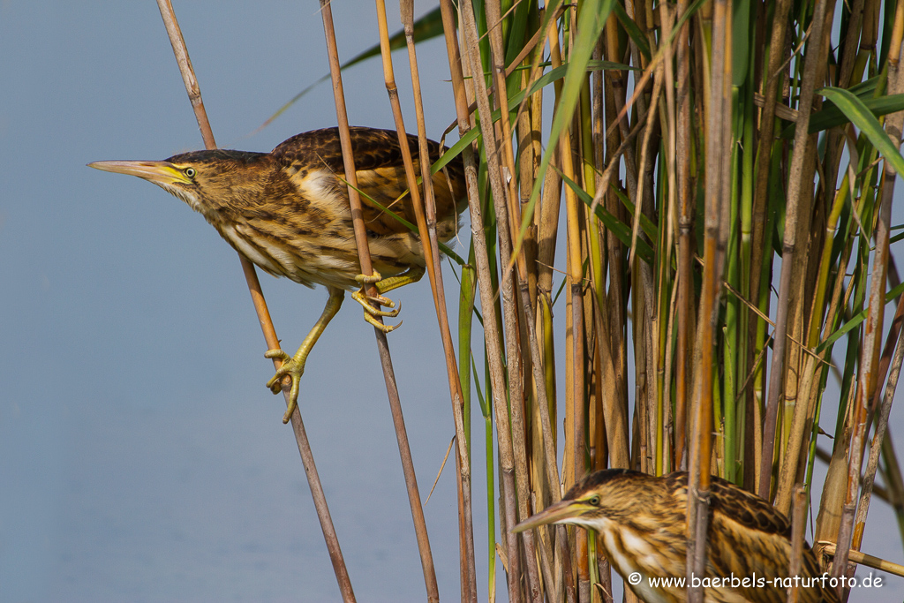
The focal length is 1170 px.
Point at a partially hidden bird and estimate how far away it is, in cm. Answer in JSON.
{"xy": [313, 214], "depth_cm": 69.0}
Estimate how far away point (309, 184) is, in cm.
69.5
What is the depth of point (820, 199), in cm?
58.7
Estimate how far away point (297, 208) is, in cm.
69.3
